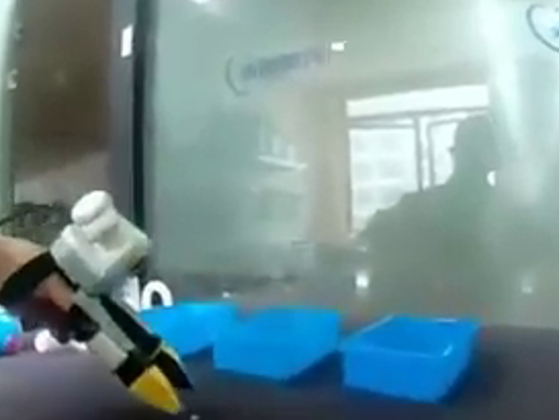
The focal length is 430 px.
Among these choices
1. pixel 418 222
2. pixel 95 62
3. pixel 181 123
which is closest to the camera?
pixel 418 222

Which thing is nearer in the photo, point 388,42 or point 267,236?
point 388,42

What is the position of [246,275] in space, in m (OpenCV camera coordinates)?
(-0.073, 0.145, 0.956)

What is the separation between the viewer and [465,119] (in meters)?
0.687

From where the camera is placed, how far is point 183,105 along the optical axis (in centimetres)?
106.1

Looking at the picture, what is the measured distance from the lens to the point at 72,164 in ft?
4.695

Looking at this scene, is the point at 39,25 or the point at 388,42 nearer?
the point at 388,42

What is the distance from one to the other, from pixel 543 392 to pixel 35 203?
1.778 meters

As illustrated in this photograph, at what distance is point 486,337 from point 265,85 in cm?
66.0

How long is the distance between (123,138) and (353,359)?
93.4cm

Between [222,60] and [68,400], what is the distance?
81.5 cm

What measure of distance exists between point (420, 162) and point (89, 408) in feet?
2.091

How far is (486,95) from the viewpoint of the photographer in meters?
0.665

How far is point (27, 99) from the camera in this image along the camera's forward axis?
5.306 feet

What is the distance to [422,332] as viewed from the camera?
1.727ft

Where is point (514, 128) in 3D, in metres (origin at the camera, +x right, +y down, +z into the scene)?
(0.388, -0.151, 0.642)

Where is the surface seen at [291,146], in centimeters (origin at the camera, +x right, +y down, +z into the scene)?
(2.5, -13.0, 88.2)

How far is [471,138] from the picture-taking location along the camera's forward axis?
0.683m

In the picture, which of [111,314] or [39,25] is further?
[39,25]

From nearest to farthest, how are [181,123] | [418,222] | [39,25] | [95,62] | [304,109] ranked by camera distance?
1. [418,222]
2. [304,109]
3. [181,123]
4. [95,62]
5. [39,25]

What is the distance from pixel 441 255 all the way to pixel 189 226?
1.987 feet

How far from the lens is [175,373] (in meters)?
0.395

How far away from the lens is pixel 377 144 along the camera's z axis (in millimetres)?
778
